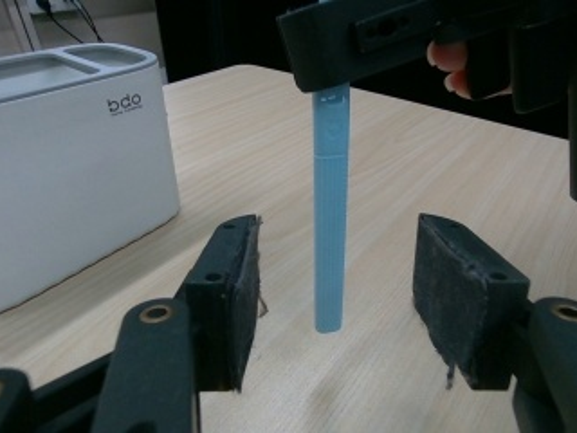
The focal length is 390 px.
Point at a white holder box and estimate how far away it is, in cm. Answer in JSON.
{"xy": [49, 175], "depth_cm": 20.1}
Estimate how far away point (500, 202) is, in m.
0.319
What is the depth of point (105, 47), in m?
0.258
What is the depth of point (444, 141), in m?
0.414
